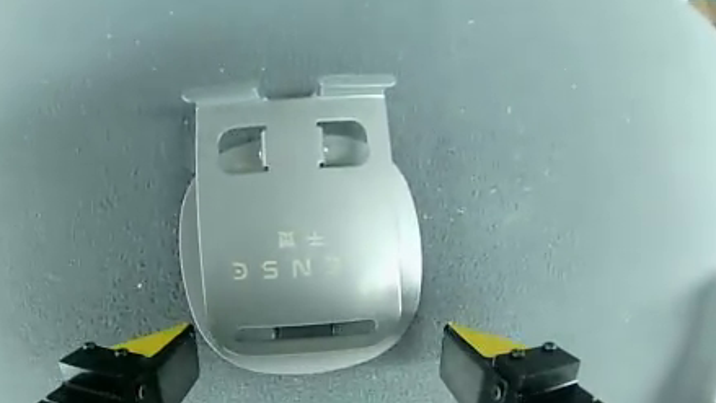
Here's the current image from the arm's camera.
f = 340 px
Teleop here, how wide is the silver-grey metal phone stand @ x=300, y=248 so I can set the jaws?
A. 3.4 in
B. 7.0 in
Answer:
A
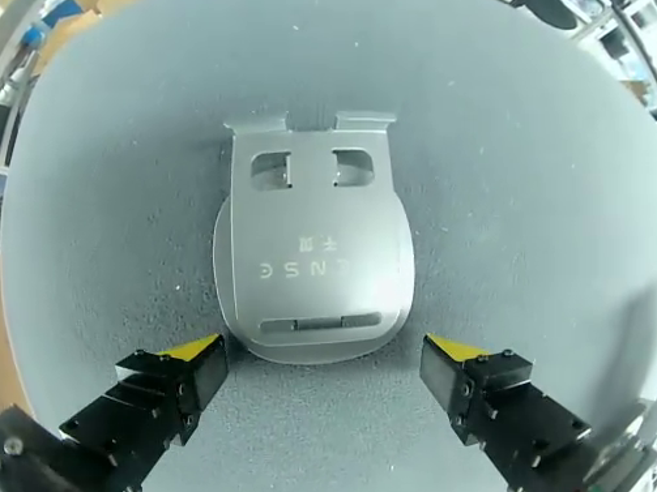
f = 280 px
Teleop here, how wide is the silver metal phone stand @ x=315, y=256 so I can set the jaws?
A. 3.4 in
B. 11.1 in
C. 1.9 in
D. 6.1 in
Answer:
A
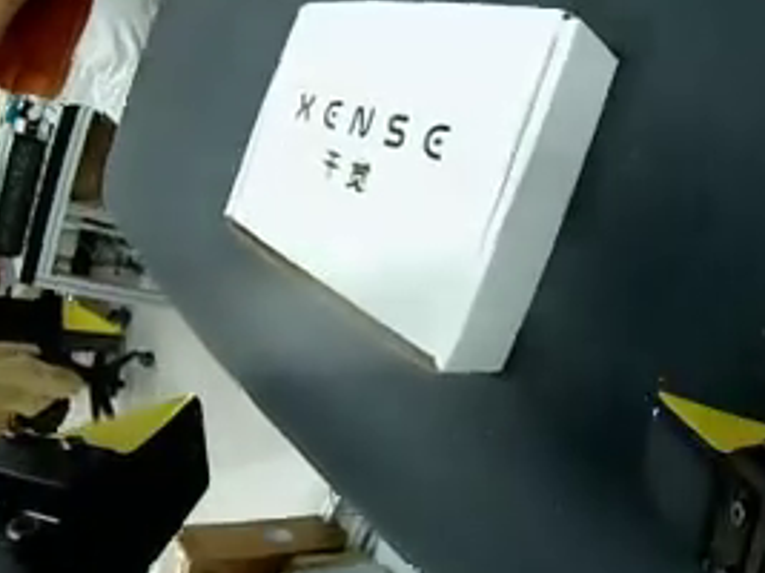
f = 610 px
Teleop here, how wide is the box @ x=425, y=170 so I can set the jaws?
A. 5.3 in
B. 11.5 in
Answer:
A
